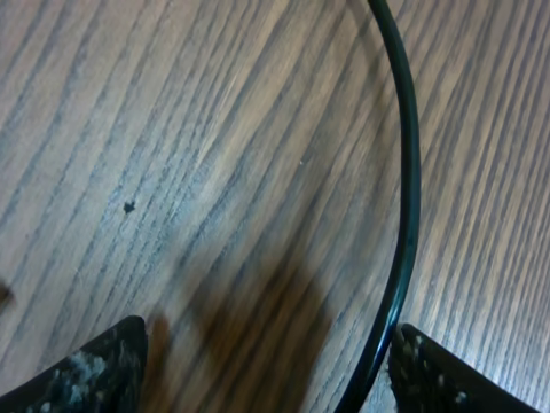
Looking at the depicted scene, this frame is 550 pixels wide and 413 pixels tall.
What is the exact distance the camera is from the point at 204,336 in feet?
0.372

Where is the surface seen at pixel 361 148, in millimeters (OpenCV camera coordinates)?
(29, -20, 127)

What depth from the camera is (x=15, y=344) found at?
108mm

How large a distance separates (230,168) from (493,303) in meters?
0.098

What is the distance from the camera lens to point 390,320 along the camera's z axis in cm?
9.2

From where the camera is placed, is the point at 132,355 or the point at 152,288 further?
the point at 152,288

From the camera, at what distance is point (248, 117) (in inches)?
4.89

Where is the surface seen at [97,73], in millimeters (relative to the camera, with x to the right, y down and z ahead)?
(-58, -43, 121)

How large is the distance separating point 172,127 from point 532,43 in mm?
137

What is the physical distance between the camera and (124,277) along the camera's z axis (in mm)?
113

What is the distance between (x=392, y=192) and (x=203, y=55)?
0.258 ft

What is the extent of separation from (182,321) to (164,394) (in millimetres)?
21

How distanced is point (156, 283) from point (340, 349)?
0.200 ft

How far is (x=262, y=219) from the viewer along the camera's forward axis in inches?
4.73

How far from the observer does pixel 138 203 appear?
0.117m

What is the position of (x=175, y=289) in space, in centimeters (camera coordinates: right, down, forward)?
(-3.0, 2.6, 11.4)

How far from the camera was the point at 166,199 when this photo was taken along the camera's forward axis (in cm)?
11.8

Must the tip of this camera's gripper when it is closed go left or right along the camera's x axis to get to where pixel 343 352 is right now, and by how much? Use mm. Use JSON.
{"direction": "right", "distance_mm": 23}

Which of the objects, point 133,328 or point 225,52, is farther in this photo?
point 225,52

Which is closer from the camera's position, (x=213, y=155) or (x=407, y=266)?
(x=407, y=266)

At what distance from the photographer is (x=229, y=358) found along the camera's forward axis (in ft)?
0.372

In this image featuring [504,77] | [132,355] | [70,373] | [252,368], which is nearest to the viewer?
[70,373]

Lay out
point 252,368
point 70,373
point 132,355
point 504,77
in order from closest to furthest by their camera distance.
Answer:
point 70,373, point 132,355, point 252,368, point 504,77

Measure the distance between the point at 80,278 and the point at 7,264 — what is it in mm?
22

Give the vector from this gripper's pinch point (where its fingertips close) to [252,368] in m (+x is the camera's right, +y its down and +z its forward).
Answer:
(-0.006, 0.016, 0.018)

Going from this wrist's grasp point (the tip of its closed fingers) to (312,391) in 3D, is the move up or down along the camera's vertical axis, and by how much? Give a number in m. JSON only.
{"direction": "down", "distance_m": 0.023}

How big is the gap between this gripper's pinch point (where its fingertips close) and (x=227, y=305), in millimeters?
24
